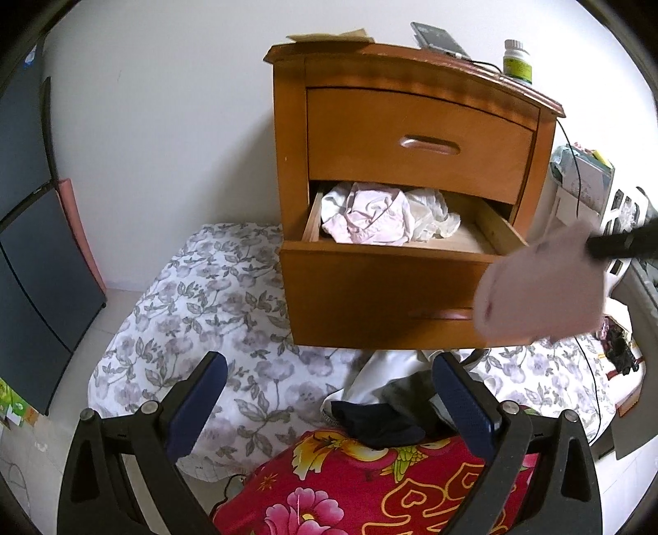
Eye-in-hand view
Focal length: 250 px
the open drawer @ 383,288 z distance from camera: 25.4 cm.
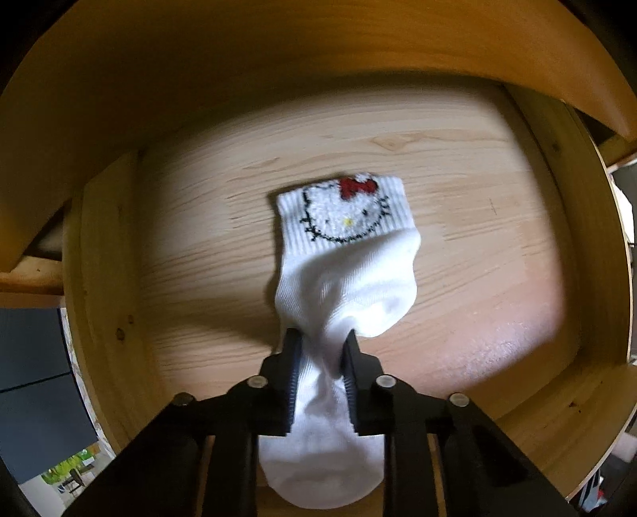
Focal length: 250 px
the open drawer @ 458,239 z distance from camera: 11.1 cm.
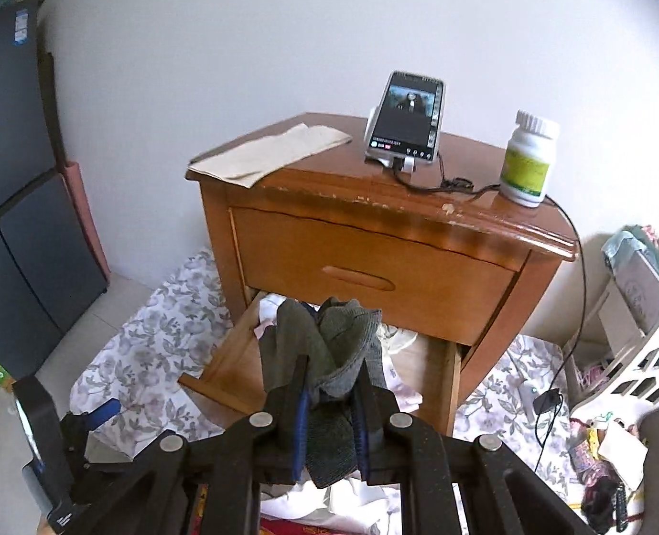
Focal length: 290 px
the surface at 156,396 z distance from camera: 56.7 cm.
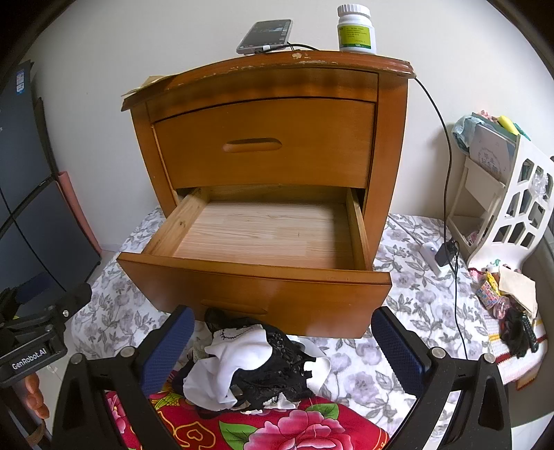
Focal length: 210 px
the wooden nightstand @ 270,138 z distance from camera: 30.4 cm.
